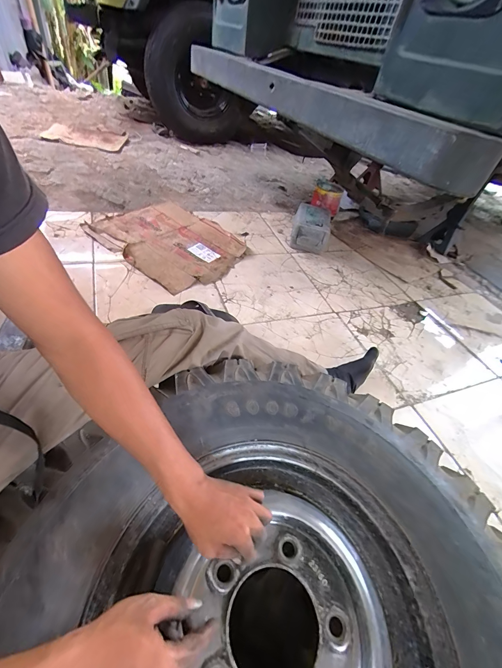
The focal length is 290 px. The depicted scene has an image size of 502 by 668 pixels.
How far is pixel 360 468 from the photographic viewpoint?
18.88 inches

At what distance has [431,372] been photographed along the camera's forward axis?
0.887 meters

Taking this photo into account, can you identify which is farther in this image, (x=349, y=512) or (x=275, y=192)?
(x=275, y=192)

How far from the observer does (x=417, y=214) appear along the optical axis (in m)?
1.114

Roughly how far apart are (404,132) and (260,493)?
2.371ft

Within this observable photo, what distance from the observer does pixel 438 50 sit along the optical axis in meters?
0.474

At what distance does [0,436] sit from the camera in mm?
344

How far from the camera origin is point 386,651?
35.4cm

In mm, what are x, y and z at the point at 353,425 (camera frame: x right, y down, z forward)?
(179, 159, 509)

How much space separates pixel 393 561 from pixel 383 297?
35.90 inches

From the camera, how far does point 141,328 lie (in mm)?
511

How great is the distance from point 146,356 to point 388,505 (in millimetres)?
452

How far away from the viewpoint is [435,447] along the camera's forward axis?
0.516m

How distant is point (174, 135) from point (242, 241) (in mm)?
1144

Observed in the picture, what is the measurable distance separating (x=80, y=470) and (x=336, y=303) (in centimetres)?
93.1

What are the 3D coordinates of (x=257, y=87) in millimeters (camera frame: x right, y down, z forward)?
(20, -817, 958)

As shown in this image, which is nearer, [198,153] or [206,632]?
[206,632]

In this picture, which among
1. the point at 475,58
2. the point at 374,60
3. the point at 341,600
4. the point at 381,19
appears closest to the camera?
the point at 341,600

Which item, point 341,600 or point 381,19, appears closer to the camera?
point 341,600

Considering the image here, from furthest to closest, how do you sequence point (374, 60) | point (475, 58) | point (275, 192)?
point (275, 192) → point (374, 60) → point (475, 58)

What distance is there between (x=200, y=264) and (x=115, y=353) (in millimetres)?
809

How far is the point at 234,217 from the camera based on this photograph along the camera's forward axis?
54.22 inches

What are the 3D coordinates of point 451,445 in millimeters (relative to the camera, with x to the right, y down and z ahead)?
(498, 276, 727)
